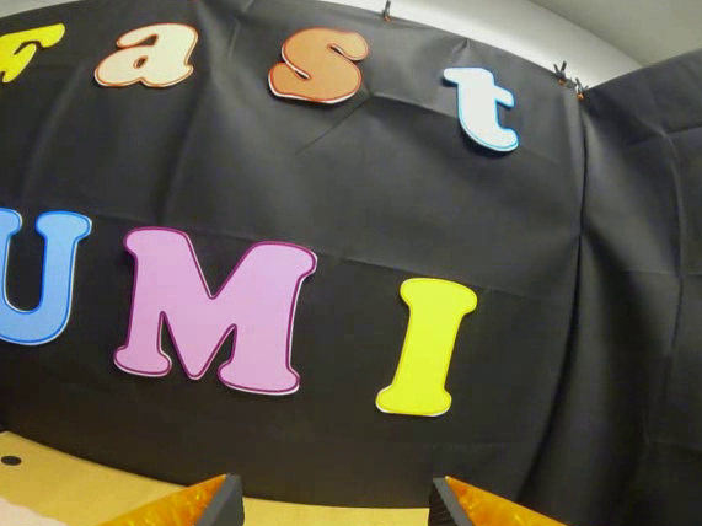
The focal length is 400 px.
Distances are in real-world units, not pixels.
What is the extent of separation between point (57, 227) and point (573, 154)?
1197 mm

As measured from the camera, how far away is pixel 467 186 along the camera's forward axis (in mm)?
785

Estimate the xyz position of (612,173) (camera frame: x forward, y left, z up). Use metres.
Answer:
(0.814, -0.656, 0.275)

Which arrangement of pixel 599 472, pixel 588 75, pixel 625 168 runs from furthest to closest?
1. pixel 588 75
2. pixel 625 168
3. pixel 599 472

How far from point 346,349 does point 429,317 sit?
0.172 m

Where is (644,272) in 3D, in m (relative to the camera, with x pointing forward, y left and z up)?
(0.670, -0.625, 0.000)

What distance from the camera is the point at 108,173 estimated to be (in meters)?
0.639

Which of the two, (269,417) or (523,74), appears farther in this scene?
(523,74)

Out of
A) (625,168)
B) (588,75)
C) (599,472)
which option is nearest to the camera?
(599,472)

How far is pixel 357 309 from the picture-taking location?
70.7 centimetres

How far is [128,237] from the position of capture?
0.638m

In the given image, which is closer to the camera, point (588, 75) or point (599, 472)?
point (599, 472)

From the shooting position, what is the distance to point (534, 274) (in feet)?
2.574

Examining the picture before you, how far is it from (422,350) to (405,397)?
0.109 m

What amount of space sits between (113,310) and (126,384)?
161mm

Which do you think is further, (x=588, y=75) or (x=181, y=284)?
(x=588, y=75)

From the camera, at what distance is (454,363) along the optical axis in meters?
0.737

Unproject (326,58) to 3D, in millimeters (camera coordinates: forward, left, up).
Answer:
(766, 48, 518)

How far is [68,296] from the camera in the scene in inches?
23.69

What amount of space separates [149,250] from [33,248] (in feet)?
0.858

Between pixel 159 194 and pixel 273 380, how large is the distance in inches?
17.44

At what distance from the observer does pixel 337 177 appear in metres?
0.731

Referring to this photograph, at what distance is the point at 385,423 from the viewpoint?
70.4 cm
